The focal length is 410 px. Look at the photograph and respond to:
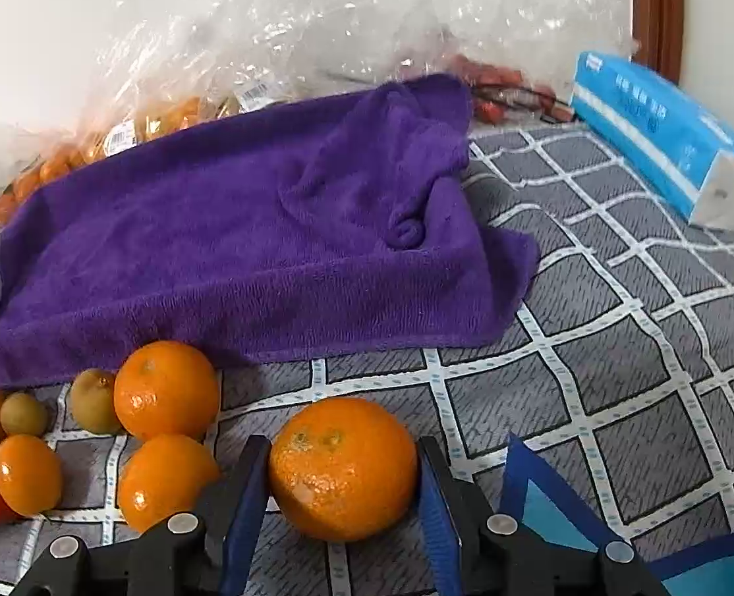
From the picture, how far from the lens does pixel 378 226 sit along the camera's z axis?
0.196 m

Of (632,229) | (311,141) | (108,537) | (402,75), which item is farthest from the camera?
(402,75)

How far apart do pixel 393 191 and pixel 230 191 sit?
11.4 cm

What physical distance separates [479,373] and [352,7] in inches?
11.55

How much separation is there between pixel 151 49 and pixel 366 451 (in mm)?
441

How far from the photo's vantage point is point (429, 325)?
14.4 centimetres

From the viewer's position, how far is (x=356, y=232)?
188mm

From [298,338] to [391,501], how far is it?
0.072m

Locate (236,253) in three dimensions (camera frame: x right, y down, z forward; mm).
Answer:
(-66, -24, 201)

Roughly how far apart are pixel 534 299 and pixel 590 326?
0.028m

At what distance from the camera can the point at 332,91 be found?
1.087 feet

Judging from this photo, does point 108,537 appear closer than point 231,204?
Yes

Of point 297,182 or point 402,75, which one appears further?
point 402,75

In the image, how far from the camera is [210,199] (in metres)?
0.250

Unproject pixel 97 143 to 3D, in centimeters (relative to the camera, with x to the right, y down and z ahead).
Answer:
(-30.0, -18.7, 36.6)

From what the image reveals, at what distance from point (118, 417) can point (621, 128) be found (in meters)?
0.329

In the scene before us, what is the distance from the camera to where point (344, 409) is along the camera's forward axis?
0.106m

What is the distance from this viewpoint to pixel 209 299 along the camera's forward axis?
0.135 meters

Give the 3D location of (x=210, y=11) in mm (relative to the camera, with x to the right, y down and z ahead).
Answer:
(-153, -304, 321)

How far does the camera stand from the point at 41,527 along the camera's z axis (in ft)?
0.336

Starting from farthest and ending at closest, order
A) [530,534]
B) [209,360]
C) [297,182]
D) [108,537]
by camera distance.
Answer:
1. [297,182]
2. [209,360]
3. [108,537]
4. [530,534]

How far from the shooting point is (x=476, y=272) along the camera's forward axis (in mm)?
136

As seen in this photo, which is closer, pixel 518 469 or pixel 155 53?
pixel 518 469
